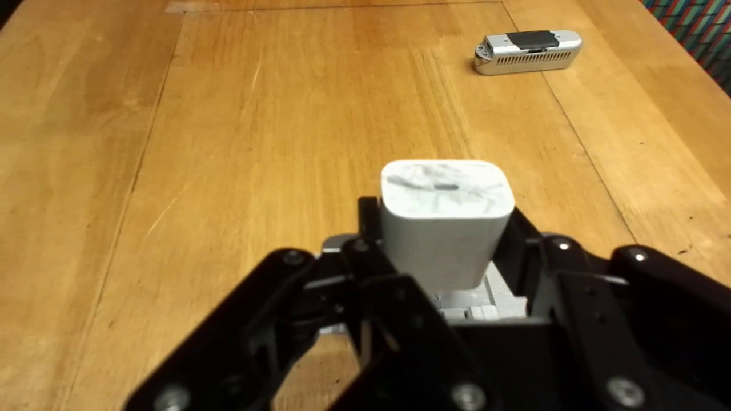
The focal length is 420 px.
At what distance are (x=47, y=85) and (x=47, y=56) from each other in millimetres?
41

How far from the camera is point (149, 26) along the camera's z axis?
37.6 cm

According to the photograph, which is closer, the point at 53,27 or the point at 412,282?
the point at 412,282

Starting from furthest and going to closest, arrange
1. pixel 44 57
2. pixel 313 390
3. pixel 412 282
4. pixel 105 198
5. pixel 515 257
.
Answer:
1. pixel 44 57
2. pixel 105 198
3. pixel 313 390
4. pixel 515 257
5. pixel 412 282

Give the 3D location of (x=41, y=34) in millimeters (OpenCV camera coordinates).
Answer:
(-281, -150, 363)

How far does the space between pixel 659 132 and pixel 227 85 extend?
333 millimetres

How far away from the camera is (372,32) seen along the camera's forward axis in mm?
384

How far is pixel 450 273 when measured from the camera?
0.160 m

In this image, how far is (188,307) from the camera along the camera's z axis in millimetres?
221

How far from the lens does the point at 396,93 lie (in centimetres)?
33.3

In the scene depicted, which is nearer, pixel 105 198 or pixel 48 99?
pixel 105 198

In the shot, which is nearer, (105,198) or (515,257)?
(515,257)

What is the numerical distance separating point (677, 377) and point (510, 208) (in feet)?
0.208

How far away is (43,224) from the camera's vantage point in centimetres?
24.9

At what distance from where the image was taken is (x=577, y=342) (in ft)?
0.272

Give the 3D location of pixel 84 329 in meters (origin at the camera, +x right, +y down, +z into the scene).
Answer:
(-0.143, 0.061, 0.212)

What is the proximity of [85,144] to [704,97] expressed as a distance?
1.557 ft

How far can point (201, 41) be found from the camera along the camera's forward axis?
36.4cm

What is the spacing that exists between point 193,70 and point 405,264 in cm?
27.6

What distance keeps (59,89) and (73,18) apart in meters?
0.104

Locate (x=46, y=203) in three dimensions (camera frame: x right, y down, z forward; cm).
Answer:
(-19.7, -0.3, 25.8)

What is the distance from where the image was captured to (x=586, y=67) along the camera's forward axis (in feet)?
1.190

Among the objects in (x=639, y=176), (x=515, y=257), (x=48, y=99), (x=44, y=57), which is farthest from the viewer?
(x=44, y=57)
